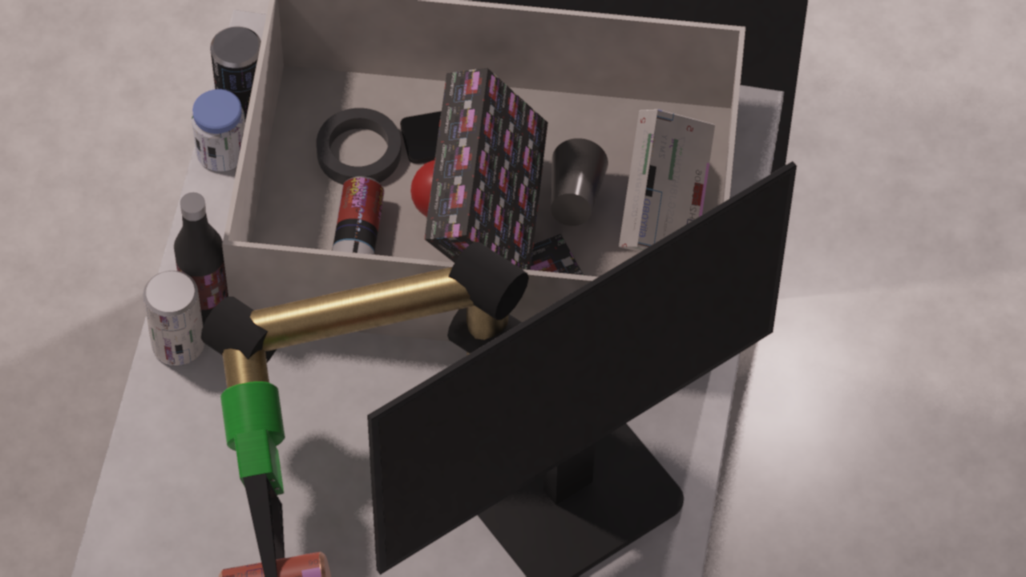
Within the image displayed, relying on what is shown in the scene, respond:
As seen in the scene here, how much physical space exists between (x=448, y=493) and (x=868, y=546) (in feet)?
4.456

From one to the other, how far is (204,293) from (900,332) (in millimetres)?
1474

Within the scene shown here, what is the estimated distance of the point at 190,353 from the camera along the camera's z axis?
3962 mm

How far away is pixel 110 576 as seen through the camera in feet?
12.543

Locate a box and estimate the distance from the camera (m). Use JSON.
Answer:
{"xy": [486, 169], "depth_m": 3.918}

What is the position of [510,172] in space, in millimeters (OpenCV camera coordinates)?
(-2, -143, 3973)

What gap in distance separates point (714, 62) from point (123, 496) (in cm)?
93.3

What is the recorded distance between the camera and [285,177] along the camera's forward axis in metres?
4.131

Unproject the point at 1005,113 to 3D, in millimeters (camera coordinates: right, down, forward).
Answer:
(805, -286, 5275)

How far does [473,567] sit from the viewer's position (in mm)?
3833

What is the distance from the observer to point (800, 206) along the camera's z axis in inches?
203.66

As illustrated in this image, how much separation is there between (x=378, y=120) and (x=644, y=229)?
1.369ft

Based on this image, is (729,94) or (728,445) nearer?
(729,94)

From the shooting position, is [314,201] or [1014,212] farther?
[1014,212]

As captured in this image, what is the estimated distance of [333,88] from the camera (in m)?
4.207

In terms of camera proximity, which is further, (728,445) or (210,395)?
(728,445)

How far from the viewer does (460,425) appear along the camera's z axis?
352.9 centimetres

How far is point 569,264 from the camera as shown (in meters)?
4.025
